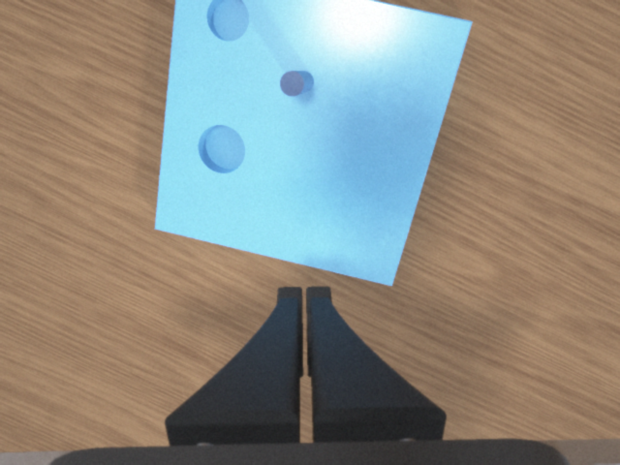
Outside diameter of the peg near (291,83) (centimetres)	0.7 cm
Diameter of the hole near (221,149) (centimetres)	1.8 cm
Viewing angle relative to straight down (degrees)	21°
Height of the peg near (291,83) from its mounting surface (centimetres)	2.6 cm
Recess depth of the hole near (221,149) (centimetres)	0.9 cm
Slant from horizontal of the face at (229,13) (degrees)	0°
